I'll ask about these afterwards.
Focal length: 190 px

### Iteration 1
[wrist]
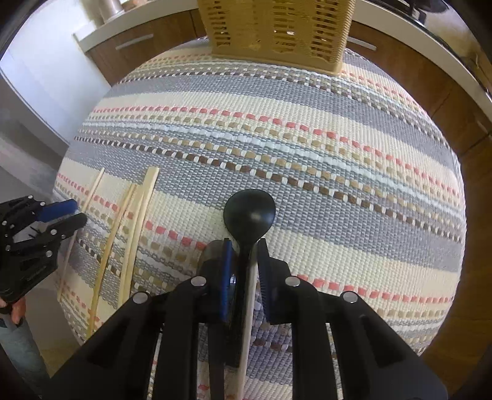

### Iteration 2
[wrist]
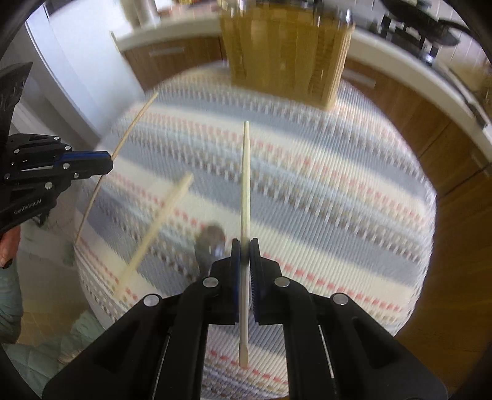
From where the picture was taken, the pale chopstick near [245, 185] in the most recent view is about 139 mm away.
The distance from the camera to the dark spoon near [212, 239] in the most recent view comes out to 207 mm.
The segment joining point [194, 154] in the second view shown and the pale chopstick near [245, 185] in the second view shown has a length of 144 mm.
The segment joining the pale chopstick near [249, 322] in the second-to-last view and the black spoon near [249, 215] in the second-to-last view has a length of 75 mm.
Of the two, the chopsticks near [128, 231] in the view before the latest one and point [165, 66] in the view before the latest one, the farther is point [165, 66] in the view before the latest one.
